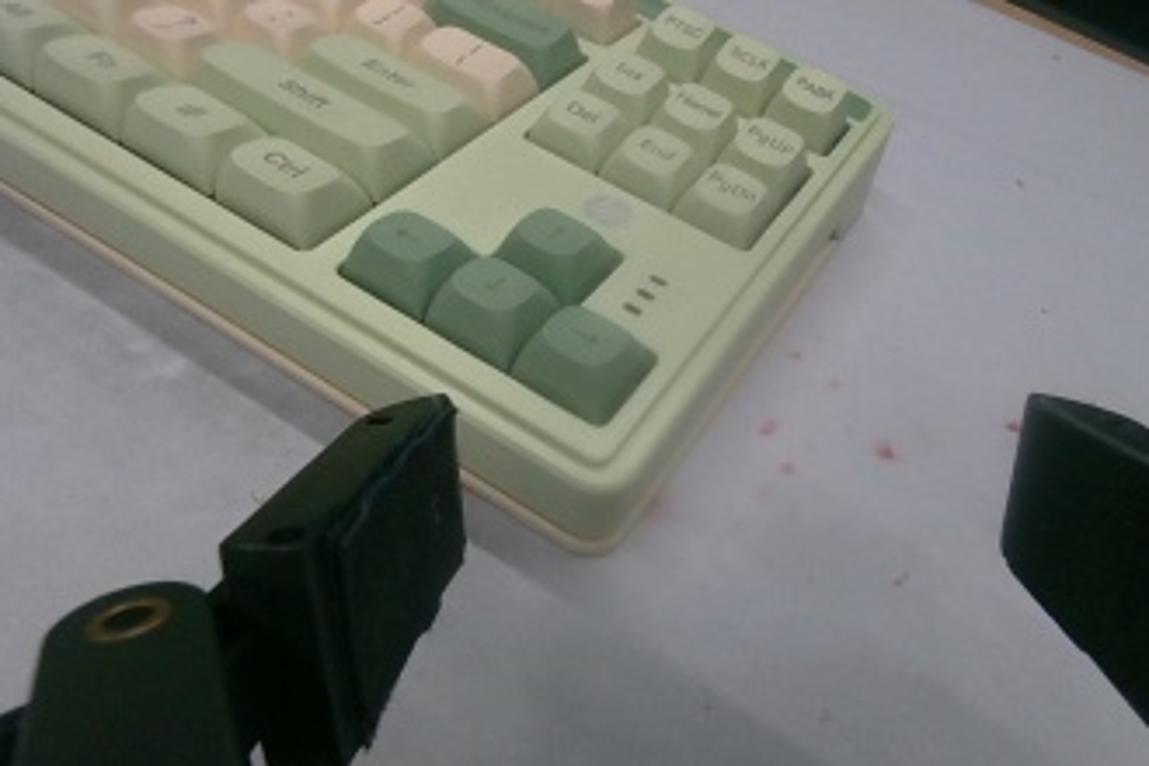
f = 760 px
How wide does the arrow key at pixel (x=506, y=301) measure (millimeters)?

17

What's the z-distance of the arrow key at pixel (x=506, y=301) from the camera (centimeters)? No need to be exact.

13

